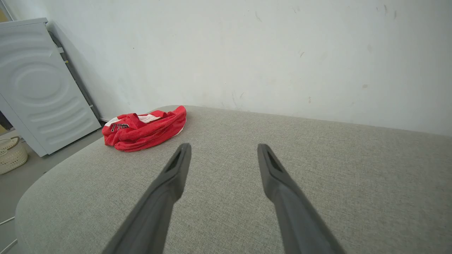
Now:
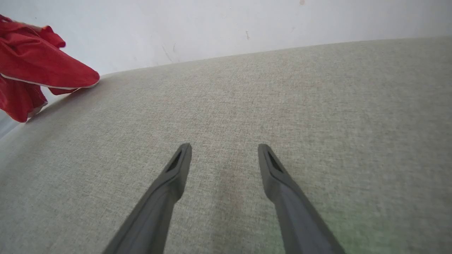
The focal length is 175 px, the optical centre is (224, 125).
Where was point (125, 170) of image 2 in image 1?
[241, 209]
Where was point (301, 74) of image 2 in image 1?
[369, 162]
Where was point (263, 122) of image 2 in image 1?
[345, 198]
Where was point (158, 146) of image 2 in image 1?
[263, 196]
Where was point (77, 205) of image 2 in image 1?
[208, 227]
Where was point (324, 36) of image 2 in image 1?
[381, 116]
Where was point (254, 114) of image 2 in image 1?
[337, 190]
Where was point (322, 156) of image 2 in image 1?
[392, 236]
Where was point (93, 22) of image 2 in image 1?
[180, 62]
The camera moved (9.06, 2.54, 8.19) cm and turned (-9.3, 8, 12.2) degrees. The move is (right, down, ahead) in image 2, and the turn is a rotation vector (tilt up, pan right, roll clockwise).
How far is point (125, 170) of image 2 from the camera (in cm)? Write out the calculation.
In image 1: (241, 209)
Lens distortion: small
With the camera's turn undone = (241, 209) rotated by (9.3, -8, -12.2) degrees = (230, 173)
Shift in x = 230 − 125 = 105 px
Pixels from centre = 230 − 224 = 6 px
Depth = (focal length × move right − pixels from centre × move ahead) / shift = (175 × 9.06 − 6 × 8.19) / 105 = (1585.5 − 49.14) / 105 = 1536.36 / 105 = 14.6 cm
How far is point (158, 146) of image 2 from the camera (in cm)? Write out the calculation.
In image 1: (263, 196)
Lens distortion: small
With the camera's turn undone = (263, 196) rotated by (9.3, -8, -12.2) degrees = (247, 157)
Shift in x = 247 − 158 = 89 px
Pixels from centre = 247 − 224 = 23 px
Depth = (focal length × move right − pixels from centre × move ahead) / shift = (175 × 9.06 − 23 × 8.19) / 89 = (1585.5 − 188.37) / 89 = 1397.13 / 89 = 15.7 cm
